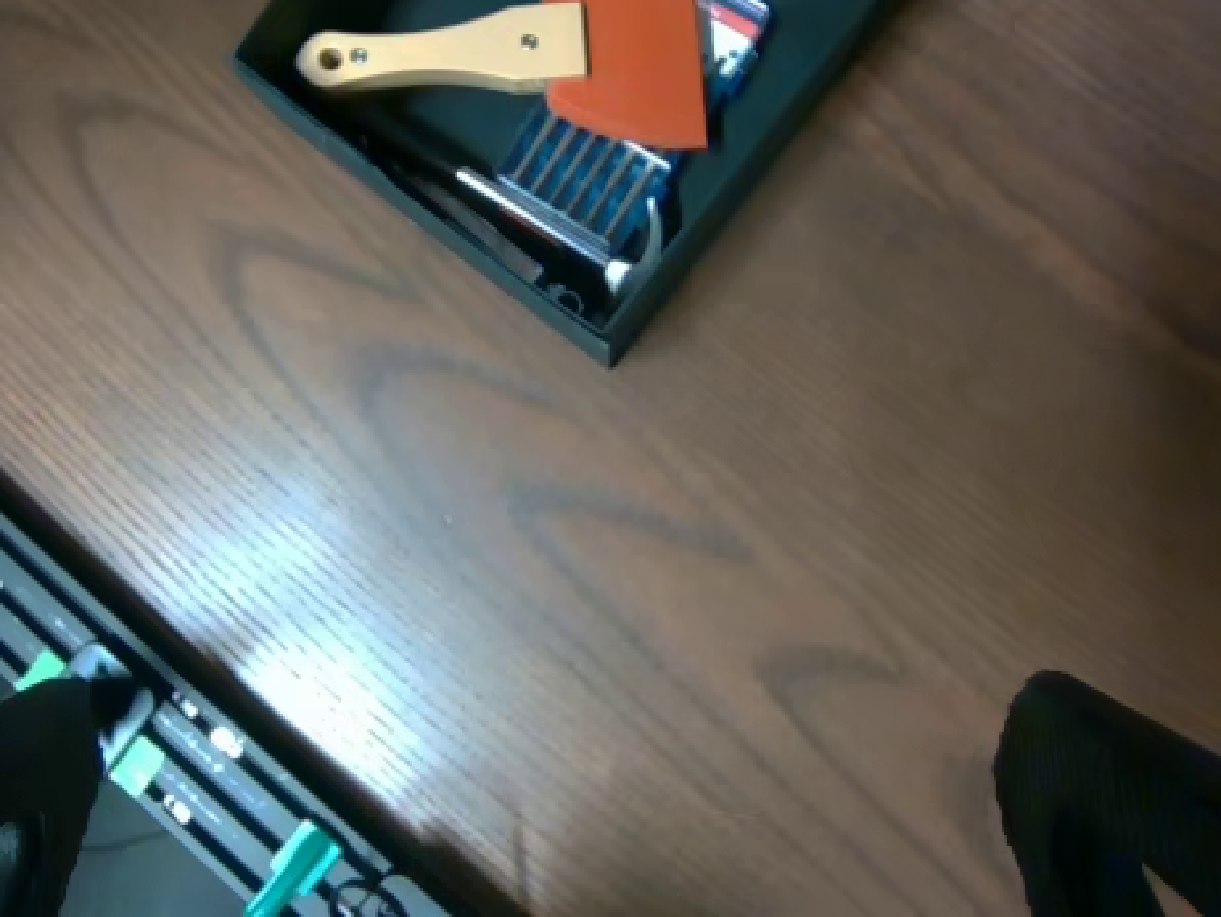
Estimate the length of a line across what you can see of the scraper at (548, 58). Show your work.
True size ≈ 17.7 cm
Edges: (299, 58), (701, 58)
Size in pixels = 701 - 299 = 402 px
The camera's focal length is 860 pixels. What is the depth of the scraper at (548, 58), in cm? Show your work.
Distance from the camera = focal length * true size / size in pixels = 860 * 17.7 / 402 = 37.9 cm
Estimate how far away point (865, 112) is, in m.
0.395
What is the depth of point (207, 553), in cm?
42.3
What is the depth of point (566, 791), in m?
0.397
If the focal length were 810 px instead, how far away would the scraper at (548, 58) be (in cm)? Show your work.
Distance from the camera = focal length * true size / size in pixels = 810 * 17.7 / 402 = 35.7 cm
